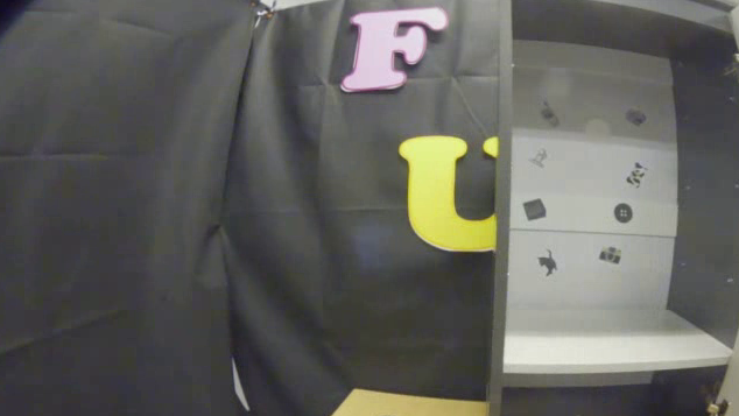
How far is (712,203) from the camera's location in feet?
1.399

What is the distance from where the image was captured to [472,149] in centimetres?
89.2

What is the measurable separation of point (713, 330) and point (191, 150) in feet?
4.179

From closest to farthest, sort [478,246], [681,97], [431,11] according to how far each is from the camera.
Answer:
[681,97] < [478,246] < [431,11]

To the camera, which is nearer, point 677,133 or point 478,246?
point 677,133

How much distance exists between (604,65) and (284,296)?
1.029 metres

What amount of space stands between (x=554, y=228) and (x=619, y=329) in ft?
0.844

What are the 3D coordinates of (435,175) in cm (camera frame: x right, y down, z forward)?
(15.8, -9.3, 90.8)

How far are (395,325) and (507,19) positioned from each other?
818mm

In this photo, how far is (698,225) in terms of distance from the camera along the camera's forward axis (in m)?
0.469

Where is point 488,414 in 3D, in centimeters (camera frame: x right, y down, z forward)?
(14.5, 30.8, 40.1)

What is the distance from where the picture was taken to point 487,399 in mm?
421

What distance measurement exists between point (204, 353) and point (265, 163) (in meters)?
0.622

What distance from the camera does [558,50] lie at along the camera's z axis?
2.163 ft

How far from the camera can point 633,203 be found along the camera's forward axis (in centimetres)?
60.0

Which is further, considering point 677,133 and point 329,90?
point 329,90

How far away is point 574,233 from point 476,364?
483 mm

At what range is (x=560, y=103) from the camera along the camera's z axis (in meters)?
0.660

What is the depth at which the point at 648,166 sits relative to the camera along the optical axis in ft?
1.950

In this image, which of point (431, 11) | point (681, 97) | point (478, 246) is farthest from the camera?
point (431, 11)

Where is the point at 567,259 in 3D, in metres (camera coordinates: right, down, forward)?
(0.381, 0.106, 0.642)

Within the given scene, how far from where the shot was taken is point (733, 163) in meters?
0.366

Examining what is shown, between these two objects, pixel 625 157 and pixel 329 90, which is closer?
pixel 625 157
